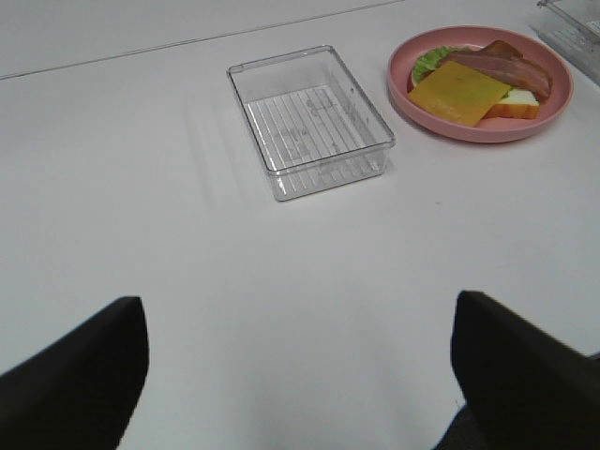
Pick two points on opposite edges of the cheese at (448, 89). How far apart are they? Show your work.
Real size ≈ 8.2 cm
Edges: (424, 78), (490, 108)
Apparent size = √((490 − 424)² + (108 − 78)²) = 72 px
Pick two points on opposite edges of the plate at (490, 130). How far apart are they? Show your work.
Real size ≈ 20.5 cm
Edges: (388, 83), (572, 83)
Apparent size = 572 − 388 = 184 px
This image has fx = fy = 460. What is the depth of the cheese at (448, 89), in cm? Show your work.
Depth = focal length × real size ÷ apparent size = 460 × 8.2 ÷ 72 = 52.4 cm
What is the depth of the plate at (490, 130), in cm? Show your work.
Depth = focal length × real size ÷ apparent size = 460 × 20.5 ÷ 184 = 51.2 cm
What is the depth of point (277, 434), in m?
0.330
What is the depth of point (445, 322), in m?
0.380
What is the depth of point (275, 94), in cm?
59.0
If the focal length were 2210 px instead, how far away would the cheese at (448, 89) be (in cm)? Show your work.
Depth = focal length × real size ÷ apparent size = 2210 × 8.2 ÷ 72 = 251.7 cm
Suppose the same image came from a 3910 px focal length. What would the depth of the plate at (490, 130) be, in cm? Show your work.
Depth = focal length × real size ÷ apparent size = 3910 × 20.5 ÷ 184 = 435.6 cm
